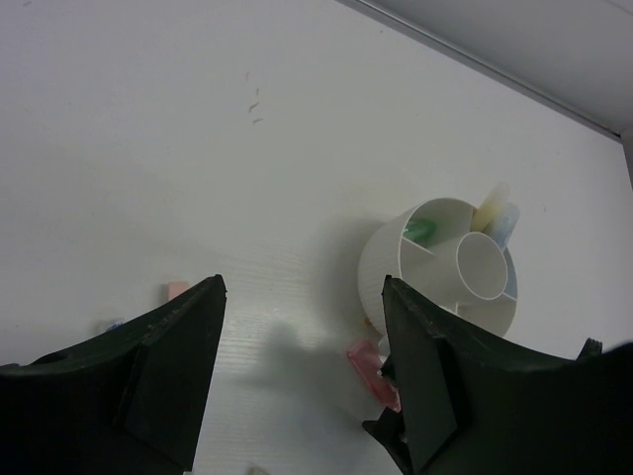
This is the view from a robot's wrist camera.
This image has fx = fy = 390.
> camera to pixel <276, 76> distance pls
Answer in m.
0.451
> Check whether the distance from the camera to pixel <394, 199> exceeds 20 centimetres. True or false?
True
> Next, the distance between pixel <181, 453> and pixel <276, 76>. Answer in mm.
426
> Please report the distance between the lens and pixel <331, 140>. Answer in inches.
18.1
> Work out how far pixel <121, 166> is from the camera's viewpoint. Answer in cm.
34.8
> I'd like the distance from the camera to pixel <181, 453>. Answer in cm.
10.5
